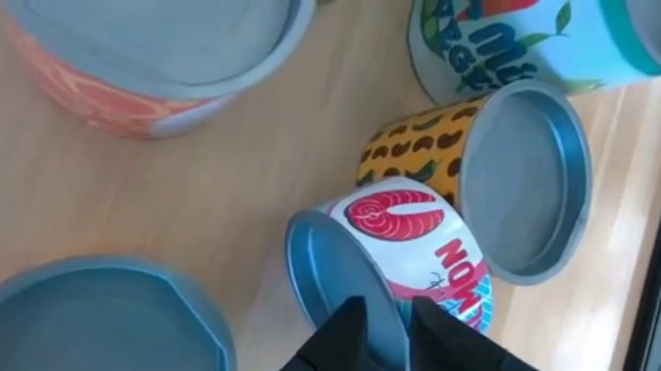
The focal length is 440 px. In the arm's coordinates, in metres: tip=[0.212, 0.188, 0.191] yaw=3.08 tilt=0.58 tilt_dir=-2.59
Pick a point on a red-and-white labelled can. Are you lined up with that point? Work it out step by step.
Red-and-white labelled can: at (421, 258)
Going straight down, the gripper lands at: (311, 291)
Gap right in the picture ≈ 0.012 m
Gap up in the picture ≈ 0.014 m
Picture right, in the arm's axes = (cos(yaw), sin(yaw)) = (cos(3.08), sin(3.08)) = (-0.998, 0.062)
Picture up, in the arm's axes = (-sin(yaw), cos(yaw)) = (-0.062, -0.998)
Move = gap right × picture right + gap up × picture up = 0.012 × (-0.998, 0.062) + 0.014 × (-0.062, -0.998) = (-0.013, -0.013) m
Target = tip + move = (0.212, 0.188) + (-0.013, -0.013) = (0.199, 0.175) m
Distance to move = √((-0.013)² + (-0.013)²) = 0.018 m
Lined up (within 0.02 m)? 0.018 < 0.02, so yes
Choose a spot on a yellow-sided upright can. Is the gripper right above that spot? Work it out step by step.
Yellow-sided upright can: at (525, 184)
Going straight down, the gripper lands at: (311, 291)
Gap right in the picture ≈ 0.067 m
Gap up in the picture ≈ 0.037 m
Picture right, in the arm's axes = (cos(yaw), sin(yaw)) = (cos(3.08), sin(3.08)) = (-0.998, 0.062)
Picture up, in the arm's axes = (-sin(yaw), cos(yaw)) = (-0.062, -0.998)
Move = gap right × picture right + gap up × picture up = 0.067 × (-0.998, 0.062) + 0.037 × (-0.062, -0.998) = (-0.069, -0.033) m
Target = tip + move = (0.212, 0.188) + (-0.069, -0.033) = (0.143, 0.155) m
Distance to move = √((-0.069)² + (-0.033)²) = 0.076 m
Lined up (within 0.02 m)? 0.076 ≥ 0.02, so no
